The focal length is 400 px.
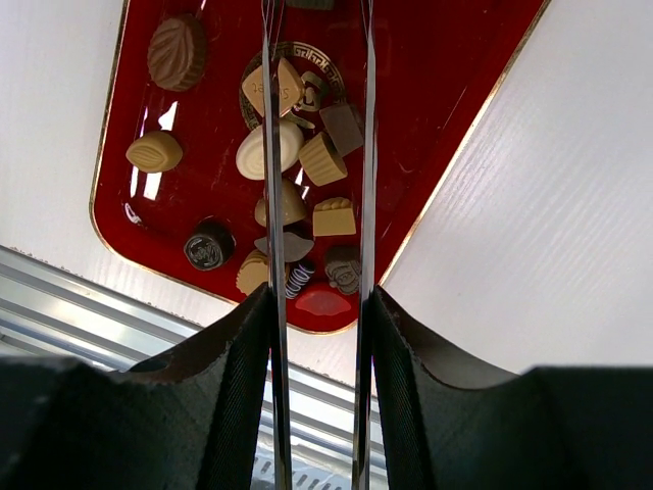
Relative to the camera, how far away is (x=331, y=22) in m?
0.188

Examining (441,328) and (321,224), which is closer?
(321,224)

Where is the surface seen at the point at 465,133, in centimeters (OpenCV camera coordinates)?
(6.5, -5.3, 18.8)

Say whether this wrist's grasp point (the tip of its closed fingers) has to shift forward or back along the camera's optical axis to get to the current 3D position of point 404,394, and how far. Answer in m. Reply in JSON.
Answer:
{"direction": "back", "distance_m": 0.074}

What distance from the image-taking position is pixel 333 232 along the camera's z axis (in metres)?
0.213

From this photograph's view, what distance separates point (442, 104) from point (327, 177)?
0.068m

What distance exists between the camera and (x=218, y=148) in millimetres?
217

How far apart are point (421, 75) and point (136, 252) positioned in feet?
0.609

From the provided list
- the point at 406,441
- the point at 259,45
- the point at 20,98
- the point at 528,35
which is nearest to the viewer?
the point at 406,441

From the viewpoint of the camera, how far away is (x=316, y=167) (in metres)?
0.202

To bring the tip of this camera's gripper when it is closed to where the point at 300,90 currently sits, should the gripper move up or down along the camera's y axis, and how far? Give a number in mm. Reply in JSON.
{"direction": "up", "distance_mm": 92}

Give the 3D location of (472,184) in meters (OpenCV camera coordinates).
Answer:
(0.080, -0.033, 0.219)

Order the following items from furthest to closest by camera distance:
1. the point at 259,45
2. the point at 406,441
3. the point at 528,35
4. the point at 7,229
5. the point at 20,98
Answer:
the point at 7,229 > the point at 20,98 > the point at 259,45 > the point at 528,35 > the point at 406,441

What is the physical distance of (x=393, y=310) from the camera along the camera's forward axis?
11.4 cm

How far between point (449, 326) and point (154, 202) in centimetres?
19.9

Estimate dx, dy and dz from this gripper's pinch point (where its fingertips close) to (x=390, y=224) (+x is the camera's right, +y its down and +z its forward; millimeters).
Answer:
(38, -30, 78)

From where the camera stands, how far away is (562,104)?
19.8cm

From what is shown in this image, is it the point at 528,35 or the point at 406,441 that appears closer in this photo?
the point at 406,441

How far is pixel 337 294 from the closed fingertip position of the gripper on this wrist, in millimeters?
90

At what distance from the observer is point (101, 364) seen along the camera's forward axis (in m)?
0.292

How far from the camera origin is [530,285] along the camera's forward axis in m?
0.244

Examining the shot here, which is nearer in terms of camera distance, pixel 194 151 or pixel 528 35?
pixel 528 35

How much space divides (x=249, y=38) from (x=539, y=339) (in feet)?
0.819

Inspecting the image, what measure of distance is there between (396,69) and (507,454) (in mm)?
188

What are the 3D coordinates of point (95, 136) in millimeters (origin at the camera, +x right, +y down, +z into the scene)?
(-130, -60, 221)

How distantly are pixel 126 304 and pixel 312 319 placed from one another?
0.431ft

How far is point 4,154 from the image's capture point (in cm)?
23.0
